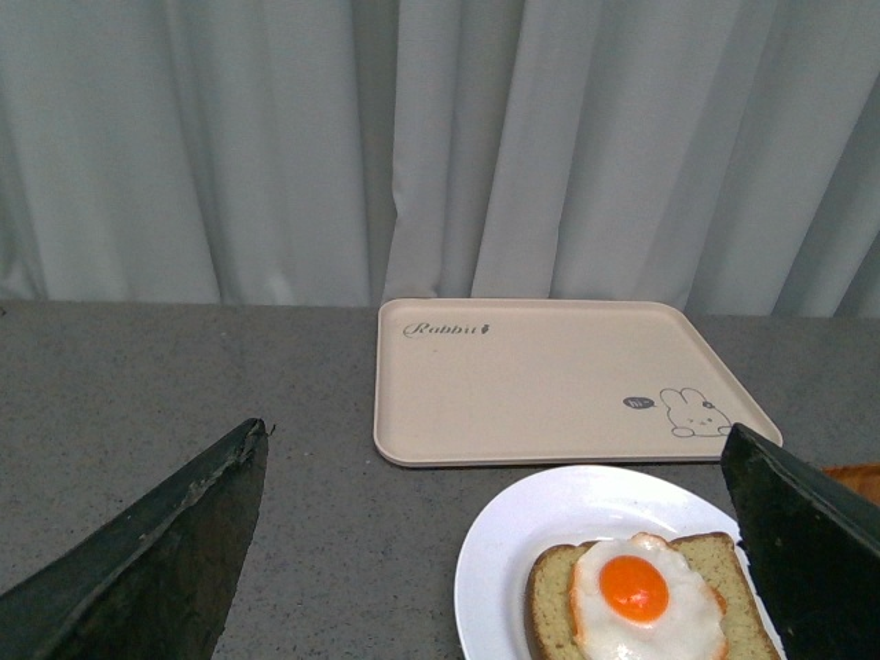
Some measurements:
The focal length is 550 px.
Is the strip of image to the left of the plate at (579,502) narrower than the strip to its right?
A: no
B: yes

A: no

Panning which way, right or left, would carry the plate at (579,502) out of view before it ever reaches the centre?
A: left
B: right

A: left

